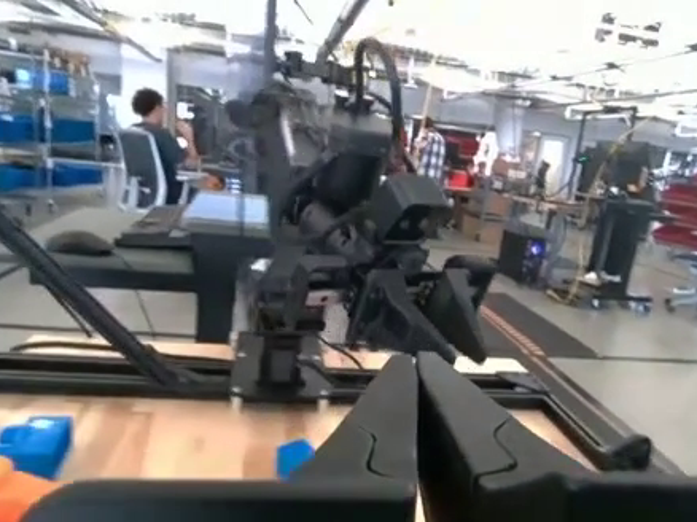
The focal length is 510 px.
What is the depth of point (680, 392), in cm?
296.3
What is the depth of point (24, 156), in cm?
457.2
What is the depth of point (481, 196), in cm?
507.7
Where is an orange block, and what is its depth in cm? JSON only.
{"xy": [5, 490], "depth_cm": 39.3}
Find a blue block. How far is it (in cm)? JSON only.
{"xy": [32, 443], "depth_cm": 46.7}
